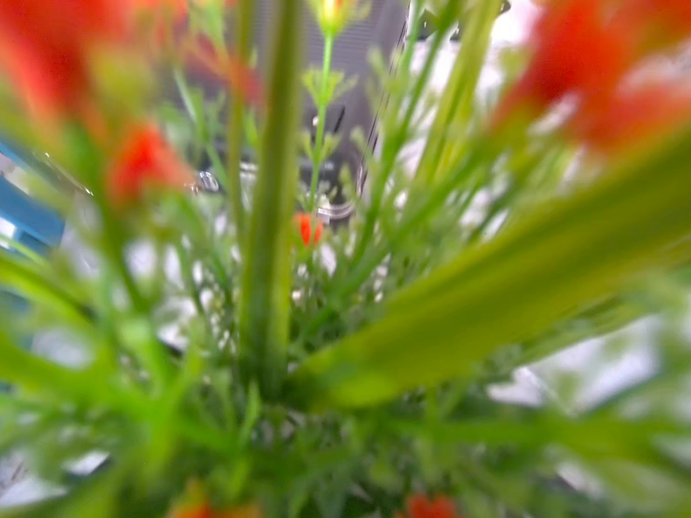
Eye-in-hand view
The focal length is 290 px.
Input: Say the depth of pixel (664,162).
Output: 1.2 inches
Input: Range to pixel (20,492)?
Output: 4.9 inches
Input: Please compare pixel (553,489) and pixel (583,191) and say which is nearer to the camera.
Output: pixel (583,191)
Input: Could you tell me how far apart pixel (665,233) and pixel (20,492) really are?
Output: 9.2 inches
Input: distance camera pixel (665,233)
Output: 1.3 inches
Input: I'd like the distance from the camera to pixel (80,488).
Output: 2.3 inches
